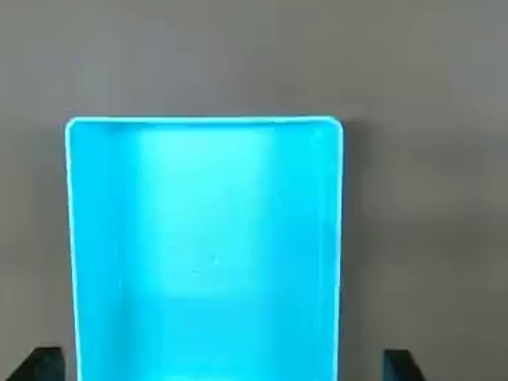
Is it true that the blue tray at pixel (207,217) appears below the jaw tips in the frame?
No.

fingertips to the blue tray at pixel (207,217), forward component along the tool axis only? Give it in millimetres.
Around 419 millimetres forward.

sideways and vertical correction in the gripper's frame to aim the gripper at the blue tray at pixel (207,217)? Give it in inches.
It's 2.0 inches to the left and 1.6 inches down.

